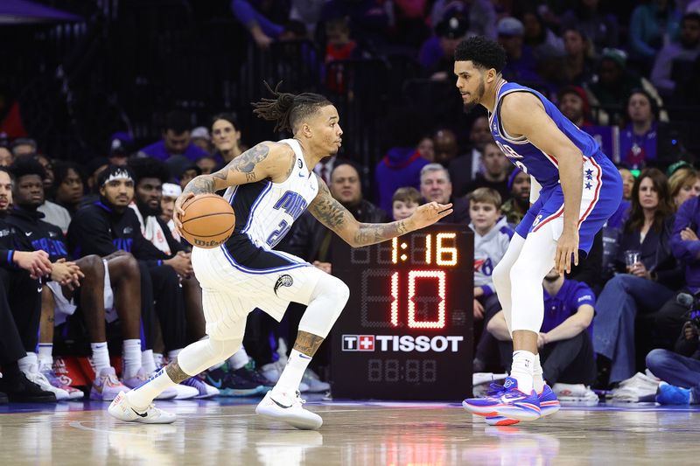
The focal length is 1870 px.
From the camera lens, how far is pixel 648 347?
15868 mm

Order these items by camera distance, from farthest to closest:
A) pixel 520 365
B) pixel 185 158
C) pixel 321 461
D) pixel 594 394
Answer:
pixel 185 158 > pixel 594 394 > pixel 520 365 > pixel 321 461

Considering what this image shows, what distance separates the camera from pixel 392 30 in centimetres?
2444

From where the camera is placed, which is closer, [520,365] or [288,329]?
[520,365]

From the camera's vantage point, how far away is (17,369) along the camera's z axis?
13646mm

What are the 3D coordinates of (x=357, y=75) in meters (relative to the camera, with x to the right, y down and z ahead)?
(0.09, -1.80, 21.43)

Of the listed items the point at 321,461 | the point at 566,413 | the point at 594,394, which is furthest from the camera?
the point at 594,394

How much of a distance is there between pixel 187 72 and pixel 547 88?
476 cm

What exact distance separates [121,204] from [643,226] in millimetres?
4625

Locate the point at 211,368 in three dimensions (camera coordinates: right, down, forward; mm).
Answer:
(-1155, 1129, 15592)

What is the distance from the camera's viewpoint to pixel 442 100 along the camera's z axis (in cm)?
2132

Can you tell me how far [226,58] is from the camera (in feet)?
77.5

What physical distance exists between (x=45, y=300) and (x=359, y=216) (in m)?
3.29

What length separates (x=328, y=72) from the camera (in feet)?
70.8

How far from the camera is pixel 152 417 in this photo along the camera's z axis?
34.8ft

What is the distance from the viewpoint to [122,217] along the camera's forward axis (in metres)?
15.4

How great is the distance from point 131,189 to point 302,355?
528 cm

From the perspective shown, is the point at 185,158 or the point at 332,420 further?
the point at 185,158

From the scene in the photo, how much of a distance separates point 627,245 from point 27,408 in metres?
6.05

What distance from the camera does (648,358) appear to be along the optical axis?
47.9ft

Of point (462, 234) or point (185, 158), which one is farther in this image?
point (185, 158)

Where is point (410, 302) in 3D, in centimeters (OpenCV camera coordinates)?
(46, 52, 1421)

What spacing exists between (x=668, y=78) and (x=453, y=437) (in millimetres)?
15172
